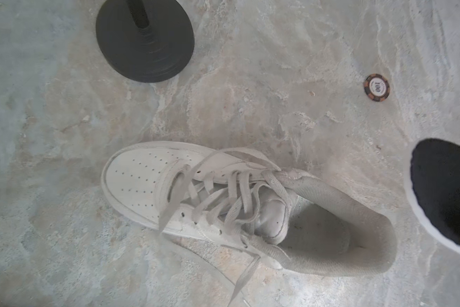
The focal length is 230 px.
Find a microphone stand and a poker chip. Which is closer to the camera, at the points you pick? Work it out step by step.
Microphone stand: pixel (144, 33), depth ≈ 27.9 cm
Poker chip: pixel (376, 88), depth ≈ 33.7 cm
Comparison: 27.9 < 33.7
Answer: microphone stand
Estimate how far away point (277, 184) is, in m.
0.181
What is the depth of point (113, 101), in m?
0.273
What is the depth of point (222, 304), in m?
0.265
